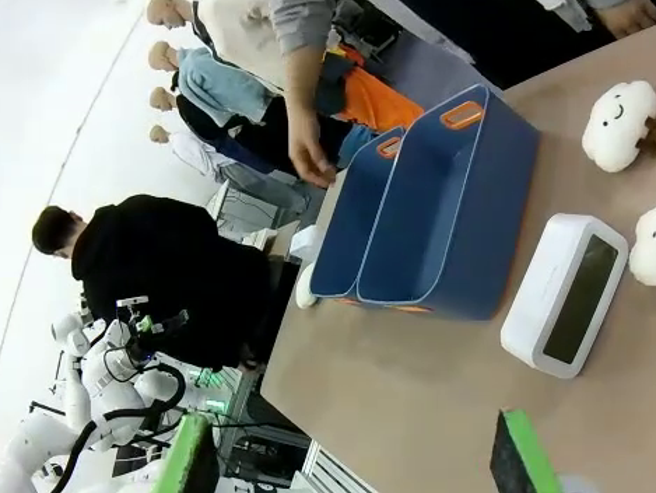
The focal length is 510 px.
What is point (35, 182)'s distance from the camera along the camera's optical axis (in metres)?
3.715

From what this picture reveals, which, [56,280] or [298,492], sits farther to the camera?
[56,280]

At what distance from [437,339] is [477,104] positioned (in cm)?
30.6

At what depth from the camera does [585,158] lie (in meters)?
0.494

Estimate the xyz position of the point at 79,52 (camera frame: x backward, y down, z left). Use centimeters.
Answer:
(-393.7, -177.5, 222.4)

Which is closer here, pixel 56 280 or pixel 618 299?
pixel 618 299

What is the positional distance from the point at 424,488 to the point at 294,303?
76.6cm

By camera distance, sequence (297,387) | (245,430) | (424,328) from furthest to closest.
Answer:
1. (245,430)
2. (297,387)
3. (424,328)

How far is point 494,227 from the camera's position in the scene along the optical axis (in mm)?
533

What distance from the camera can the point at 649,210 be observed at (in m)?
0.390

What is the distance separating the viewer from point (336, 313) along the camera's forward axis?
3.204 feet

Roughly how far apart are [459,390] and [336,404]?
31.7cm

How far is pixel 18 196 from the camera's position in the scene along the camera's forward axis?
364.4 centimetres

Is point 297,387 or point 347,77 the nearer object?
point 297,387

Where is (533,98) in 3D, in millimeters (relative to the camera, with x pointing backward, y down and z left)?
(-625, -203, -275)

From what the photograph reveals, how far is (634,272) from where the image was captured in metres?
0.355

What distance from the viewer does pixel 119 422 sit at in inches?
43.24

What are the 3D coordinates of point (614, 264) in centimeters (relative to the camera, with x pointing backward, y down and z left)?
(-39.3, 1.1, -25.0)

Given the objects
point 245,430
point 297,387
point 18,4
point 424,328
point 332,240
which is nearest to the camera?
point 424,328

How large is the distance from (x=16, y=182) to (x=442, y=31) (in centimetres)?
401.7

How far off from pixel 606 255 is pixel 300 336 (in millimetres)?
811

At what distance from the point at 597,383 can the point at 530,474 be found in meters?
0.337

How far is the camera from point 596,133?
43.5 cm
